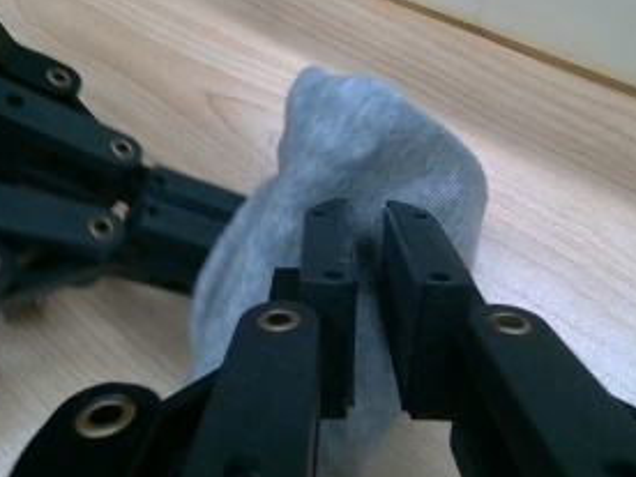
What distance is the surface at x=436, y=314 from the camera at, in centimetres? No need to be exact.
7 cm
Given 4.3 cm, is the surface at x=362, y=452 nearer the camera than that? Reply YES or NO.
NO
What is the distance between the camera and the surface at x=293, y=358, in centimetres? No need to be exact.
6 cm
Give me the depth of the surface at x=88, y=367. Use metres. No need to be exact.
0.14 m
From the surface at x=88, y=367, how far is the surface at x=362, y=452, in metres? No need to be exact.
0.08 m
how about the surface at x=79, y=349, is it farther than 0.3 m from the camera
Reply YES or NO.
NO
